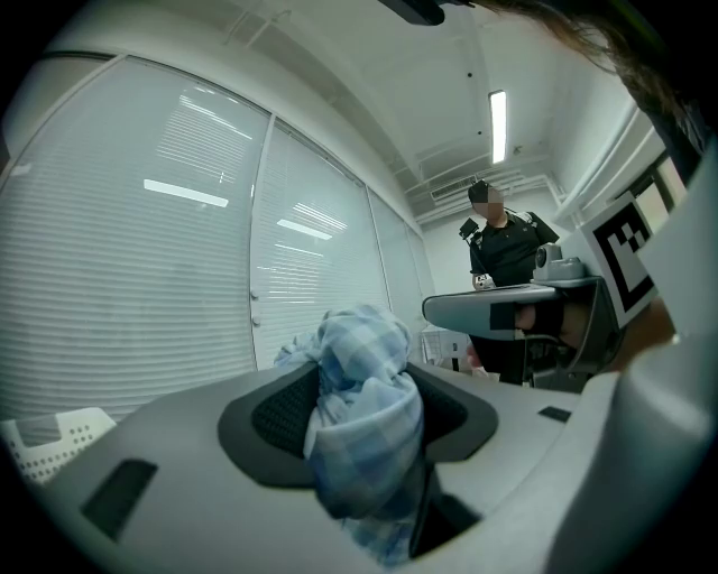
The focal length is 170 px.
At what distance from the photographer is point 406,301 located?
63.07 inches

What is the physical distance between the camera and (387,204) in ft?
6.123

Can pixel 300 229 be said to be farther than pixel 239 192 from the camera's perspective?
Yes

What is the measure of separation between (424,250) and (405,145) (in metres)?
1.756

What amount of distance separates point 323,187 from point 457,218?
2.836 metres

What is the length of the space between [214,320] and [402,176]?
10.182 feet

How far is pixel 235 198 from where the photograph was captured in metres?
0.516

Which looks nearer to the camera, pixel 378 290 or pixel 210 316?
pixel 210 316

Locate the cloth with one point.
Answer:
[361, 408]

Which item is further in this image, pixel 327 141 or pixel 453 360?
pixel 453 360

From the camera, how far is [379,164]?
2037 mm

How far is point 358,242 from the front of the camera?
1.146 metres

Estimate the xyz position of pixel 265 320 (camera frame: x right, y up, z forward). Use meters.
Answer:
(-0.323, -0.124, 0.542)

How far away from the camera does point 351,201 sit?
1.218 m

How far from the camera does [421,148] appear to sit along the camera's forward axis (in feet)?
6.602

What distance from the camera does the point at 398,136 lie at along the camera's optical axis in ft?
5.839

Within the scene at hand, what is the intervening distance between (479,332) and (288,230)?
76.8 centimetres

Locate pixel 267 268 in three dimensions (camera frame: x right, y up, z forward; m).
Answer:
(-0.339, 0.061, 0.591)
